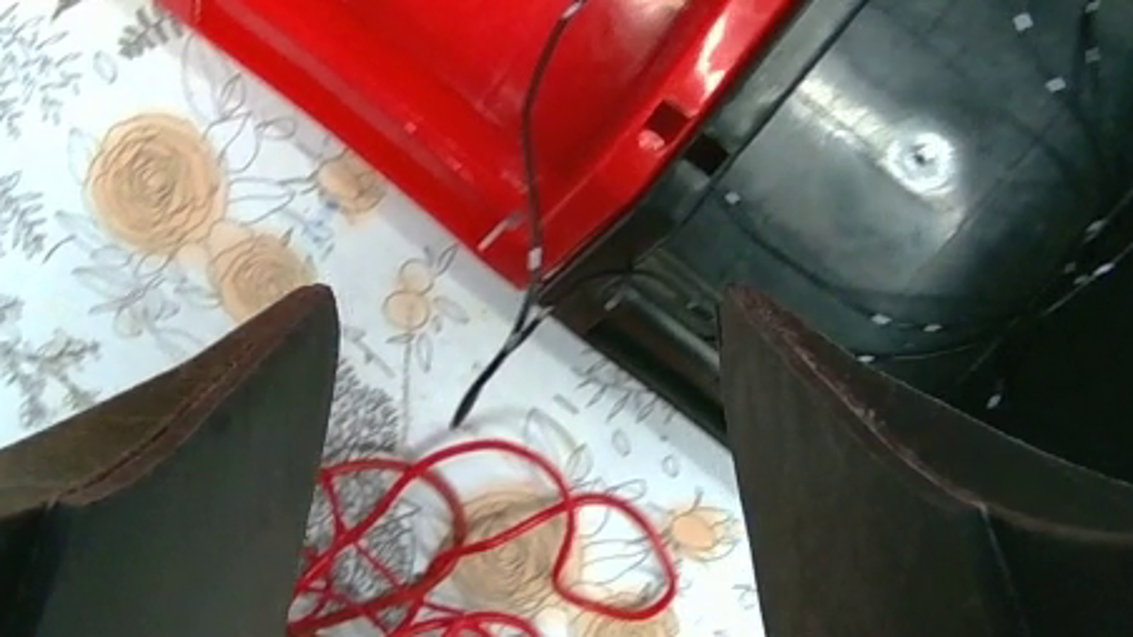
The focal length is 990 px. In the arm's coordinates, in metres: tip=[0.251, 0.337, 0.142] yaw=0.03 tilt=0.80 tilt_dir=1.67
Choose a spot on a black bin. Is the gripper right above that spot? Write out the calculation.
Black bin: at (1036, 71)
Where the gripper would land: (552, 247)
Offset right in the picture: about 0.122 m
Offset up in the picture: about 0.039 m
Picture right, in the arm's axes = (cos(yaw), sin(yaw)) = (cos(0.03), sin(0.03)) = (1.000, 0.030)
Picture up, in the arm's axes = (-sin(yaw), cos(yaw)) = (-0.030, 1.000)
Move = offset right * picture right + offset up * picture up = 0.122 * (1.000, 0.030) + 0.039 * (-0.030, 1.000) = (0.121, 0.043) m
Goal = tip + move = (0.251, 0.337) + (0.121, 0.043) = (0.372, 0.380) m
Distance to move = sqrt(0.121^2 + 0.043^2) = 0.128 m
Lined up (within 0.02 m)? 0.128 >= 0.02, so no
